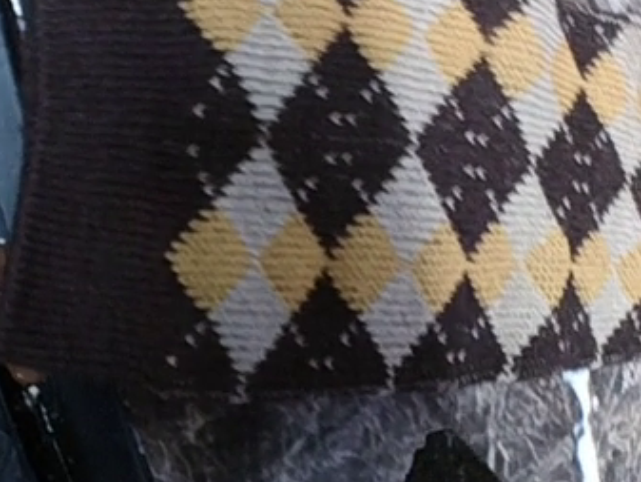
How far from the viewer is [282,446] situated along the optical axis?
0.116 meters

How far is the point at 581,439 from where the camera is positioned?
146mm

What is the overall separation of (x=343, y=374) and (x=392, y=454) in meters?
0.026

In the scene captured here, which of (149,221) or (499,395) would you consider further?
(499,395)

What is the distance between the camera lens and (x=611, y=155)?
0.131 metres

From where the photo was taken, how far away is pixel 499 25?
0.114 m

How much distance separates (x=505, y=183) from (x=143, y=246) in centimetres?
6.8

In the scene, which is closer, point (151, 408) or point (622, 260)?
point (151, 408)

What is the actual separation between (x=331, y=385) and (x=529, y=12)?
0.078 metres

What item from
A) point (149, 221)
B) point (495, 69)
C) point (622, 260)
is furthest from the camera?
point (622, 260)

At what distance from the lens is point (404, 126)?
0.365 feet

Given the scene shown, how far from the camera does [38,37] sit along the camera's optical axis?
3.39 inches

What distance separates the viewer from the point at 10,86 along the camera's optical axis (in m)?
0.091

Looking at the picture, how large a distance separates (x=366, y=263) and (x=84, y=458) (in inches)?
2.32

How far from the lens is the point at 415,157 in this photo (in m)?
0.113

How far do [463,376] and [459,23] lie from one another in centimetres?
6.5

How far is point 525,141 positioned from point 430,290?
3.5 centimetres

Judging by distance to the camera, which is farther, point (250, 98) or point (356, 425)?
point (356, 425)

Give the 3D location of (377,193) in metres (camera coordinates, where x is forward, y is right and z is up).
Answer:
(0.111, 0.010, 0.008)

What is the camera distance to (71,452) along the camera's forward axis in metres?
0.105

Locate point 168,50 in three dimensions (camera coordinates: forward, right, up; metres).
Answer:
(0.094, -0.023, 0.029)

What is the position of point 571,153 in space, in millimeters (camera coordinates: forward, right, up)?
(127, 52, 17)

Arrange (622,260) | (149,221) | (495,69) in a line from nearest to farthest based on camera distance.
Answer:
(149,221) → (495,69) → (622,260)
